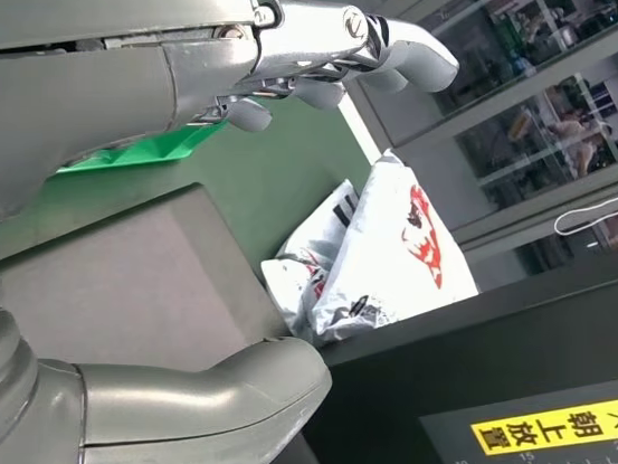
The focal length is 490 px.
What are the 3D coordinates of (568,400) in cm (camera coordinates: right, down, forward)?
(13.0, 8.5, 24.1)

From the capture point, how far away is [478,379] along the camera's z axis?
0.26 m

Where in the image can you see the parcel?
(379, 255)

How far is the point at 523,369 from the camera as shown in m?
0.25

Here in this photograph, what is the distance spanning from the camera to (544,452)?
0.26 metres

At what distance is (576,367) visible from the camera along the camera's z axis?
0.23 meters

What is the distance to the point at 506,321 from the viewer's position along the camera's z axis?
242 mm

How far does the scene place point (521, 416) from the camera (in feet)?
0.84

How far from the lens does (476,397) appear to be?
0.26 m

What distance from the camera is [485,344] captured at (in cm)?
25.1
